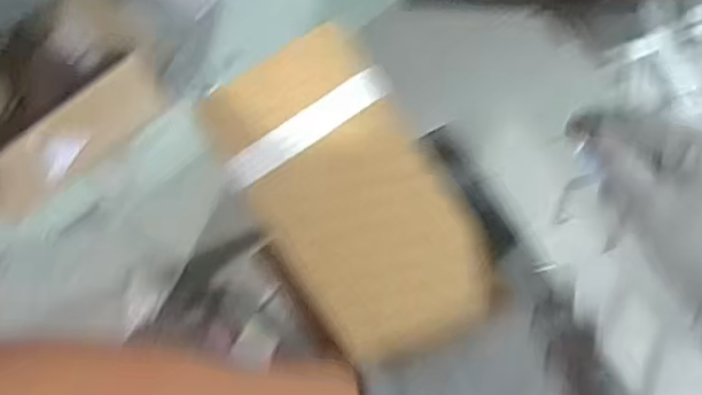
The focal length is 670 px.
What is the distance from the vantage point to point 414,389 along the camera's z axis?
359 mm

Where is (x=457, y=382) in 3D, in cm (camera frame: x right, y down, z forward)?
(5.9, 10.3, 37.1)

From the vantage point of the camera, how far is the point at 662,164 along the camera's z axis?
0.366 metres

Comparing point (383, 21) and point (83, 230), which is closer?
point (83, 230)

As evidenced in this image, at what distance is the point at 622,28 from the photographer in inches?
53.24

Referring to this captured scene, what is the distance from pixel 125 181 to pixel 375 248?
851 millimetres

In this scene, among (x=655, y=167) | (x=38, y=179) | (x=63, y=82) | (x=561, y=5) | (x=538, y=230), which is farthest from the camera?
(x=538, y=230)

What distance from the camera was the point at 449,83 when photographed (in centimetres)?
141.1

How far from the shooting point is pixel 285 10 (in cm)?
128.0

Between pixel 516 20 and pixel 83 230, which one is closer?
pixel 83 230

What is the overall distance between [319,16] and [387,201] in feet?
3.133

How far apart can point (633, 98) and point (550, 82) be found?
20.0 cm

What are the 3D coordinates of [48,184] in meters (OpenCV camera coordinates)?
(-0.428, -0.019, 0.944)

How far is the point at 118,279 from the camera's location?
1244 mm

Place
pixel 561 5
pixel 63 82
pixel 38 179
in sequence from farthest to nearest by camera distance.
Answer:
pixel 561 5 > pixel 63 82 > pixel 38 179

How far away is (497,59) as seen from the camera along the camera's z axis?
139.1 cm

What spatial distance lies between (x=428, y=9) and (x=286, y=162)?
1011 millimetres

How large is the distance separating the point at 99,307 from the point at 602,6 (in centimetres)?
112.7

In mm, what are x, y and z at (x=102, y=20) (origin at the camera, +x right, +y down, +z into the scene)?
(-425, -304, 1143)

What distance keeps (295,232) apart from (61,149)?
625 millimetres

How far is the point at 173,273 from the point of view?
4.169 ft

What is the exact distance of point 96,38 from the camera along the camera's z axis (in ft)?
3.779

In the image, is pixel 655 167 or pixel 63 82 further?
pixel 63 82
